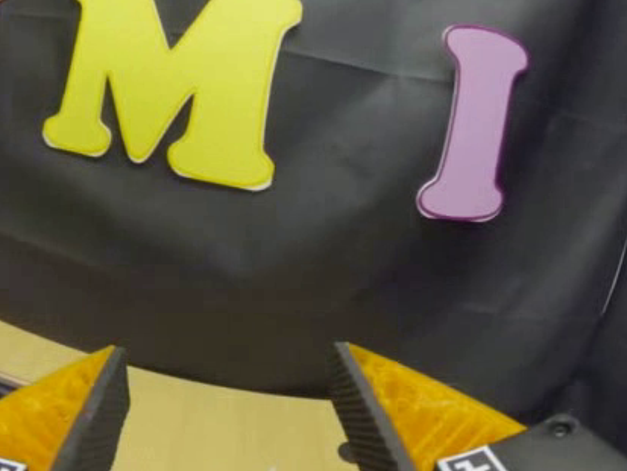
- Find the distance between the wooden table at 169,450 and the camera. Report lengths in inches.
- 21.7 in
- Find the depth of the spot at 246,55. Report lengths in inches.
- 24.9 in
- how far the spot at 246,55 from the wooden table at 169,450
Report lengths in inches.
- 24.4 in
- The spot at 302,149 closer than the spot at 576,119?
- yes
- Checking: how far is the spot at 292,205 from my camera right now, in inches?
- 26.2 in
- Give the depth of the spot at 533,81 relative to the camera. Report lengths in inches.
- 27.6 in
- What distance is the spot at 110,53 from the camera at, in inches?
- 24.5 in
